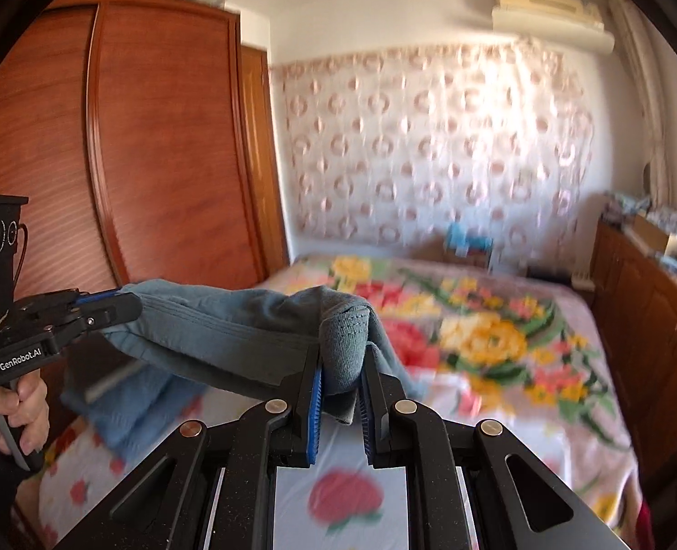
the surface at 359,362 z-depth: 11 cm
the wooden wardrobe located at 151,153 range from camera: 77 cm
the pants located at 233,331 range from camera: 16 cm
